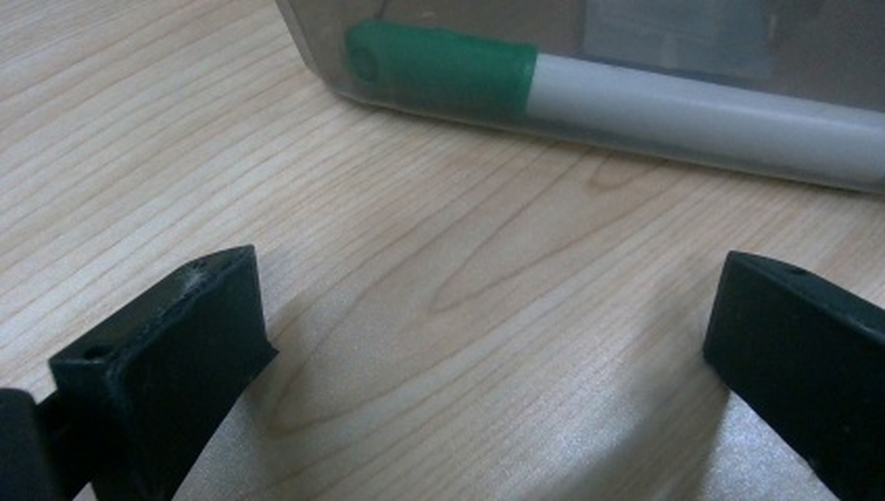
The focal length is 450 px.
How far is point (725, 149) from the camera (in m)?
0.106
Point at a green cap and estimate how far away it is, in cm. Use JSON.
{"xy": [428, 69], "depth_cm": 10.3}
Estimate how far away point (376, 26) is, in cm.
9.9
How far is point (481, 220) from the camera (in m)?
0.112
